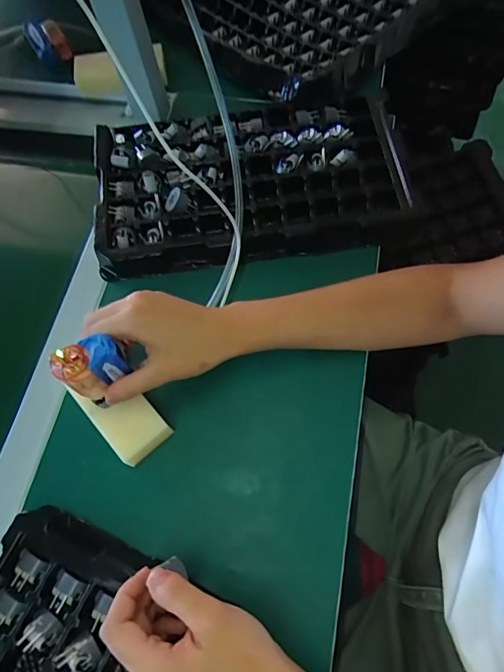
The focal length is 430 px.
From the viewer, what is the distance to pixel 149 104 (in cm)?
55.9

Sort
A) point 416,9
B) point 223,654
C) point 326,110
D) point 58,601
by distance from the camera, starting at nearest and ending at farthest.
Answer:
point 223,654
point 58,601
point 326,110
point 416,9

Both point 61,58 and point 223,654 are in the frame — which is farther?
point 61,58

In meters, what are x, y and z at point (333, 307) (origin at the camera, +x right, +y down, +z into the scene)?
(0.074, -0.025, 0.385)

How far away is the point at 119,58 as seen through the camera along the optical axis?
1.723 ft

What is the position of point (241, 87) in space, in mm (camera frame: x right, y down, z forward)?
(-13, -343, 623)

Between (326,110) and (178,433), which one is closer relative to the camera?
(178,433)

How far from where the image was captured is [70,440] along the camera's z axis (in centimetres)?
40.5

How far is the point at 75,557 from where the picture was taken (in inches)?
13.39

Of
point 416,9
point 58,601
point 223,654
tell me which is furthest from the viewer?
point 416,9

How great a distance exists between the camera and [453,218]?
1.951ft

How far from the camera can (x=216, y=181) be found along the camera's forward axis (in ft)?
1.67

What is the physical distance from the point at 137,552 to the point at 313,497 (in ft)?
0.54

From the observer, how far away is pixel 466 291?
1.236 feet

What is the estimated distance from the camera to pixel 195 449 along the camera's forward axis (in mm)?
400

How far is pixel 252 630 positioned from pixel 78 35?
82.6cm

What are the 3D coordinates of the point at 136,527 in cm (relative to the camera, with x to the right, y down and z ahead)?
(-10.5, 17.4, 37.7)

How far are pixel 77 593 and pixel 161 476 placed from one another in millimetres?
112

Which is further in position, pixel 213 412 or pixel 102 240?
pixel 102 240

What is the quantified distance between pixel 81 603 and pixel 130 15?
57.9 centimetres

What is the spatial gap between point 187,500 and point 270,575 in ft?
0.32

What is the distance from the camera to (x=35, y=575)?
13.66 inches

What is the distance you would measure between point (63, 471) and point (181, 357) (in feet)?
0.54
